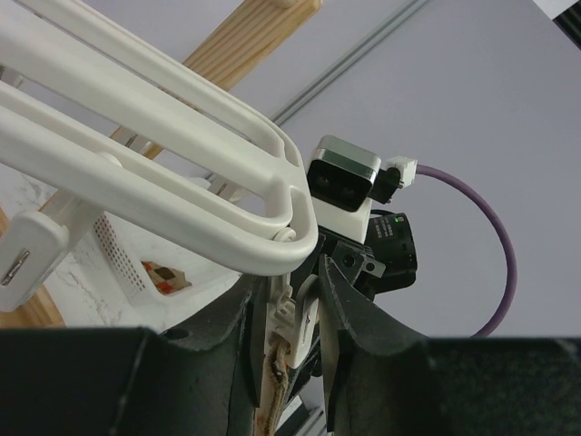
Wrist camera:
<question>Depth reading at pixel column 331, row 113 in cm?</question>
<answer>95 cm</answer>
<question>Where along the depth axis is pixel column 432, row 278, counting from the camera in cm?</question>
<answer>84 cm</answer>
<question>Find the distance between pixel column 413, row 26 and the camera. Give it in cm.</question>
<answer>86 cm</answer>
